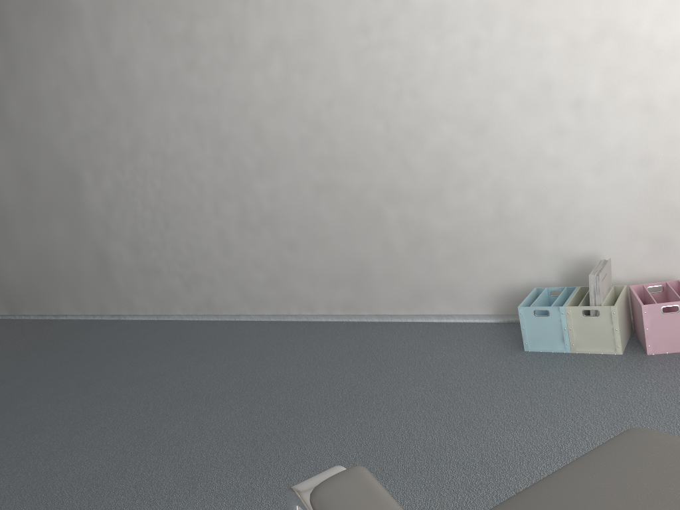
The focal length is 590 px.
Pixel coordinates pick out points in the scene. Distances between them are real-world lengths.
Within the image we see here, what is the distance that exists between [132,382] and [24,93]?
2706mm

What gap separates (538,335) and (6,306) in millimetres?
5202

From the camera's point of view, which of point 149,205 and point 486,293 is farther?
point 149,205

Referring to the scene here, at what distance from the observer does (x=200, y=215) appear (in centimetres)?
379

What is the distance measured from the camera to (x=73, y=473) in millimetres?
2218

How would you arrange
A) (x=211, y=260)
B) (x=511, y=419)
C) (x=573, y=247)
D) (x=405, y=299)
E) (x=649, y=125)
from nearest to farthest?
(x=511, y=419) → (x=649, y=125) → (x=573, y=247) → (x=405, y=299) → (x=211, y=260)

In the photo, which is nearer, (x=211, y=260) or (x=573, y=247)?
(x=573, y=247)

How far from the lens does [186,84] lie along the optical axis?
3.53m

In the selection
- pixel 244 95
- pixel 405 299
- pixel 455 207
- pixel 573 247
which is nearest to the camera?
pixel 573 247

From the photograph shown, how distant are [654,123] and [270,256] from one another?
84.2 inches

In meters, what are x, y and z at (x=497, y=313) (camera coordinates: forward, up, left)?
(2.82, -0.28, -0.76)

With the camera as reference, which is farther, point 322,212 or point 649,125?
point 322,212

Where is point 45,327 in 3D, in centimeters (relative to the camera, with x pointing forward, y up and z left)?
(492, -60, 246)

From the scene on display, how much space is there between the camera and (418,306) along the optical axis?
306 centimetres

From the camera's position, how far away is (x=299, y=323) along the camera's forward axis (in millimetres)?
3486

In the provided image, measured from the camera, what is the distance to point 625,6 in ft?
7.17

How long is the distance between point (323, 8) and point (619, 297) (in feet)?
6.22

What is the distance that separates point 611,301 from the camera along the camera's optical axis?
2342 mm

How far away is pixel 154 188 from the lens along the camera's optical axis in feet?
13.0

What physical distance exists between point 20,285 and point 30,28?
235 centimetres

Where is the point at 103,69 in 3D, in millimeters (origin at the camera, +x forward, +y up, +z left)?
(3912, 1233, 1568)

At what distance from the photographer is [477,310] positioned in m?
2.88

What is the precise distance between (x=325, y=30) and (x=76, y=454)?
7.29 feet
